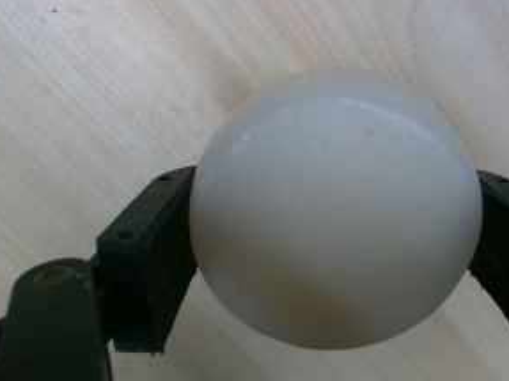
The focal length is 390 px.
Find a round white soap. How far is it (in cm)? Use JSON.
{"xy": [336, 208], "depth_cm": 7.6}
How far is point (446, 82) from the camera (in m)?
0.142
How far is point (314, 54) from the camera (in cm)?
13.8
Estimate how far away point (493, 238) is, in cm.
8.3
